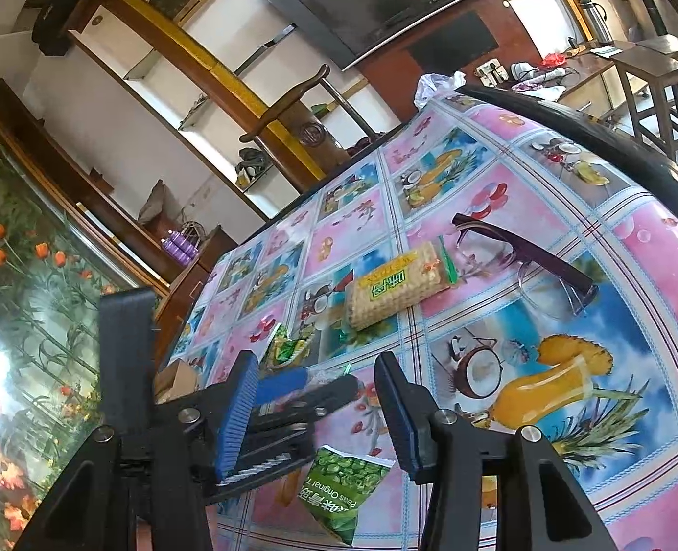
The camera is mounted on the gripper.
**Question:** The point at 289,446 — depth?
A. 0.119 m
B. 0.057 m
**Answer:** A. 0.119 m

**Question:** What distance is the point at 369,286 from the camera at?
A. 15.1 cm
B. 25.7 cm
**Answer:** B. 25.7 cm

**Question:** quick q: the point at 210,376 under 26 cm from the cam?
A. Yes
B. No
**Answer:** B. No

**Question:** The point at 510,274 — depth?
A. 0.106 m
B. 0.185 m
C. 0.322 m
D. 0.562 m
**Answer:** B. 0.185 m

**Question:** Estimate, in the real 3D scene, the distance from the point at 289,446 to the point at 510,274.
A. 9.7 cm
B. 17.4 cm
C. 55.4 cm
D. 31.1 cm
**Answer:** B. 17.4 cm

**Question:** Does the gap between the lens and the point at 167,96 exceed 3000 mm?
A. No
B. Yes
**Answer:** A. No

